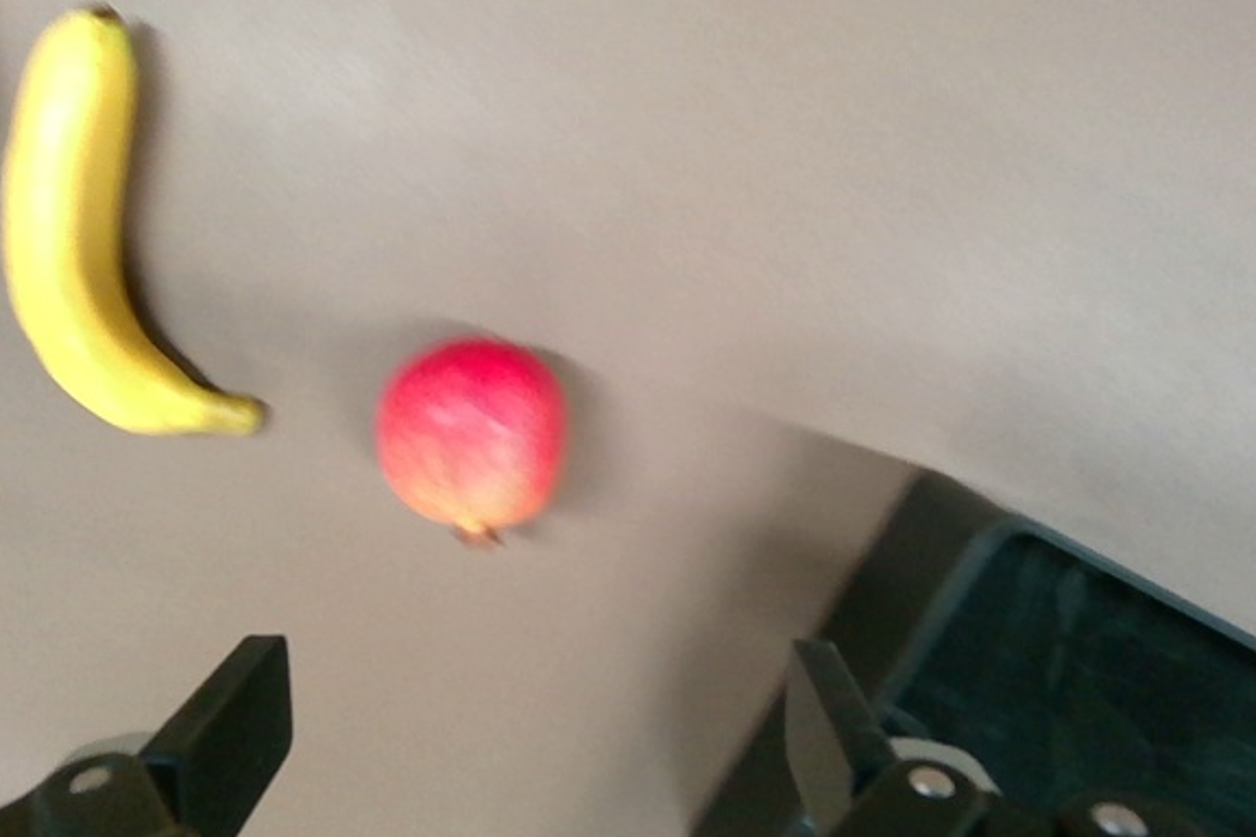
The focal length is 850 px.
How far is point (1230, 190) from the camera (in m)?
0.343
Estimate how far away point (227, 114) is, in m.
0.381
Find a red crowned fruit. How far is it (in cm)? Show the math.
Position in the image: (472, 434)
Endpoints: (376, 439), (565, 439)
Span in pixels = 565 - 376 = 189 px
Physical span ≈ 7.5 cm
Distance from the camera = focal length · physical span / span in pixels = 850 · 7.5 / 189 = 33.7 cm
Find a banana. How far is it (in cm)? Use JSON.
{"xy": [73, 225], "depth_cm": 35.9}
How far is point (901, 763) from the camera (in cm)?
11.0
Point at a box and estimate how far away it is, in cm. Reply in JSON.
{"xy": [1065, 670], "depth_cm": 38.1}
